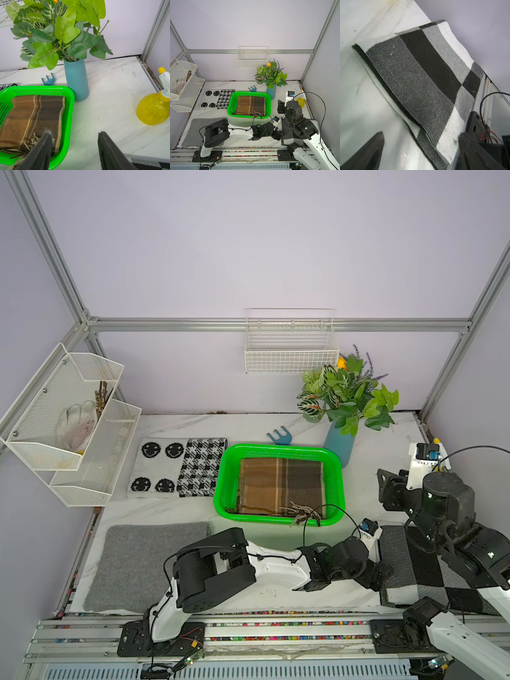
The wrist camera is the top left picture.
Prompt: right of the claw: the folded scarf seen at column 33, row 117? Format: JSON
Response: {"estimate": false}

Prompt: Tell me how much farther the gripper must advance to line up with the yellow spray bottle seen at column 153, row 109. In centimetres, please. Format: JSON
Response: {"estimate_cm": 18.2}

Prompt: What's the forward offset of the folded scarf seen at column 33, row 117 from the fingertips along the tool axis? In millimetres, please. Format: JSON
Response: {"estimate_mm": 235}

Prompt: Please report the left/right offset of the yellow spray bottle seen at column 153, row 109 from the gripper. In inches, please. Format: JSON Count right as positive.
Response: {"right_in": 10.1}

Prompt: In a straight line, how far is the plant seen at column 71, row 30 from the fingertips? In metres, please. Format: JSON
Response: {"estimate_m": 0.173}

